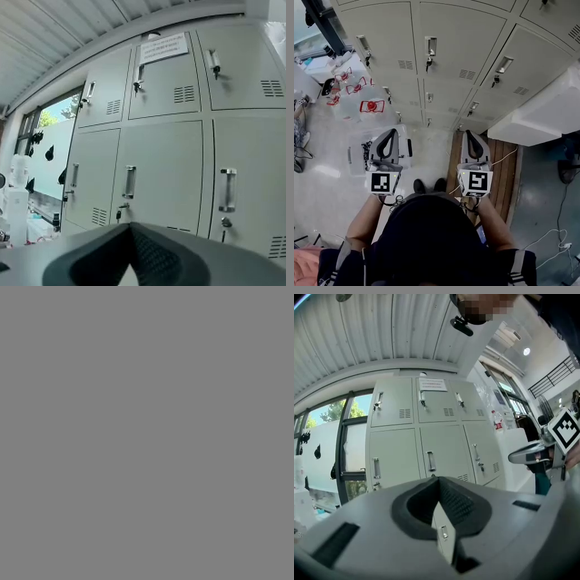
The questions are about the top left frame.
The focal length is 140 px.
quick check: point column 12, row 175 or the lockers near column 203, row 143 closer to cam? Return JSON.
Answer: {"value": "lockers near column 203, row 143"}
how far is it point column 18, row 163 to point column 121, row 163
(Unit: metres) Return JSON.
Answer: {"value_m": 1.851}
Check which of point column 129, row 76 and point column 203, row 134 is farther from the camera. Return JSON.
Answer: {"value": "point column 129, row 76"}
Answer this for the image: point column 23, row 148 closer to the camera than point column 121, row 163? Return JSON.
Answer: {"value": false}
